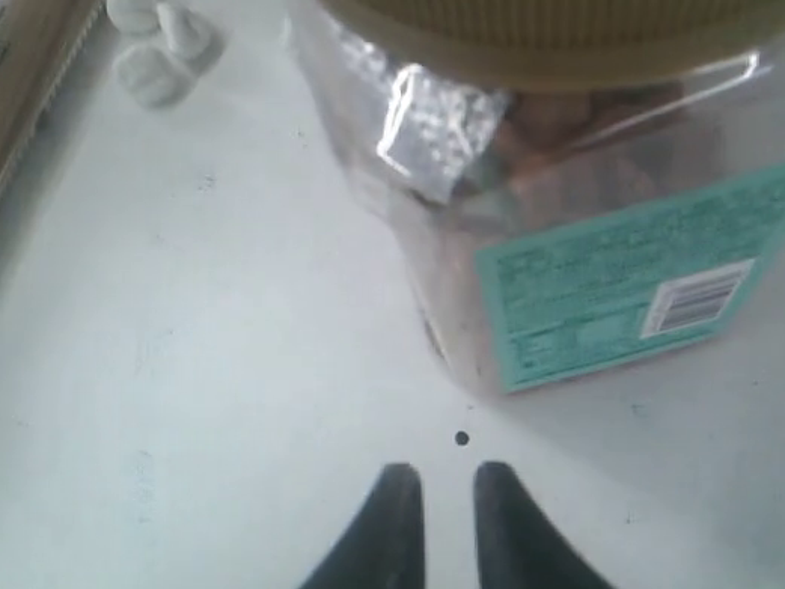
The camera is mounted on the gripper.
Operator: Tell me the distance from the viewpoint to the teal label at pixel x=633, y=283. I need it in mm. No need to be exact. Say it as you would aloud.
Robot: One hundred forty-nine millimetres.
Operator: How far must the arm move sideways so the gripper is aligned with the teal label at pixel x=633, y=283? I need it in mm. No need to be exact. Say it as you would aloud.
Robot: Thirty-nine millimetres right.
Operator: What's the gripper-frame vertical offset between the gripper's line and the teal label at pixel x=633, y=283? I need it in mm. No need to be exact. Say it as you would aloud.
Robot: Twenty-nine millimetres up.
